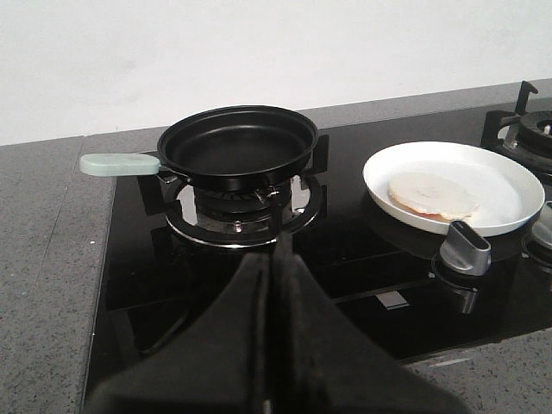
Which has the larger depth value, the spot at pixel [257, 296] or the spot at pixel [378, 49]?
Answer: spot at pixel [378, 49]
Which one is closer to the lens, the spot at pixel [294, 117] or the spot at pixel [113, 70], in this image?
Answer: spot at pixel [294, 117]
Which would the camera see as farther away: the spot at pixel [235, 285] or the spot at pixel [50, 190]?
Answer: spot at pixel [50, 190]
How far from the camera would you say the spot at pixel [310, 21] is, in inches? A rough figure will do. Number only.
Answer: 27
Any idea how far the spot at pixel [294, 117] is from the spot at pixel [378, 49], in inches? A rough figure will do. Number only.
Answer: 13
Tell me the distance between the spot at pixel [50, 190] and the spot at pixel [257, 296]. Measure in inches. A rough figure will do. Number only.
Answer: 21
